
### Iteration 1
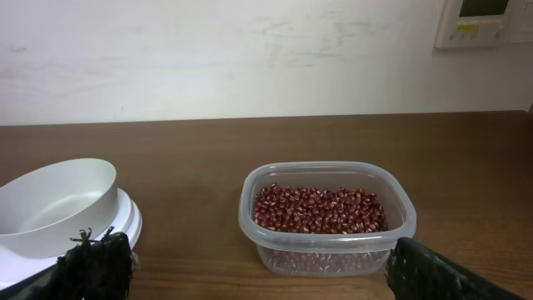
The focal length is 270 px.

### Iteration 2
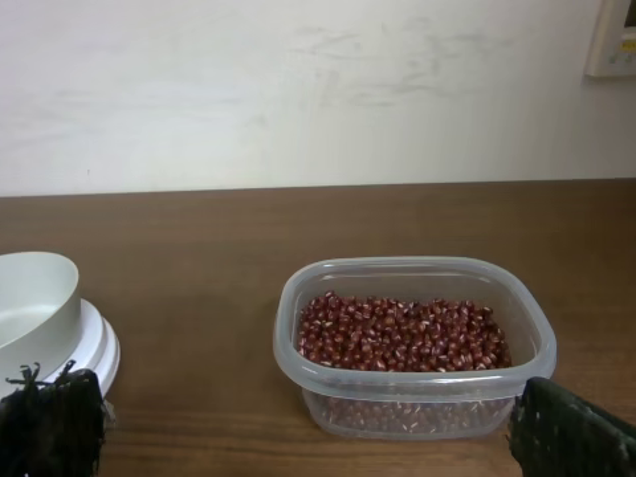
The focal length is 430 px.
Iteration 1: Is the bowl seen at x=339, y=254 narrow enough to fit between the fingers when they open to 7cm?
no
